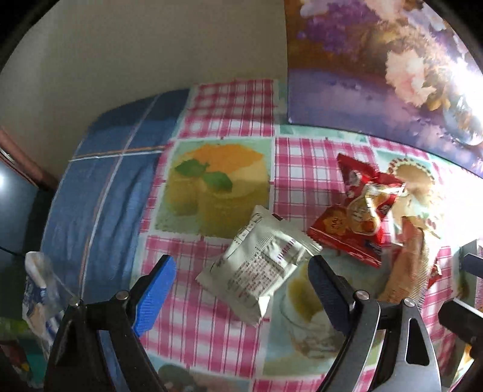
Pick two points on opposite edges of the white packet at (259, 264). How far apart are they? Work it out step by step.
Actual size ≈ 5.0 cm
Edges: (232, 242), (282, 284)
Apparent size = √((282 - 232)² + (284 - 242)²) = 65 px
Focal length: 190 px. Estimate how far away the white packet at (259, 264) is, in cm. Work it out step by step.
Depth = focal length × actual size / apparent size = 190 × 5.0 / 65 = 14.6 cm
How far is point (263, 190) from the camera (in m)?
0.175
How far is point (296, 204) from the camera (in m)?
0.165
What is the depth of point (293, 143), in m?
0.191
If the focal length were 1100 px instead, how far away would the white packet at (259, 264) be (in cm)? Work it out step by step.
Depth = focal length × actual size / apparent size = 1100 × 5.0 / 65 = 84.6 cm
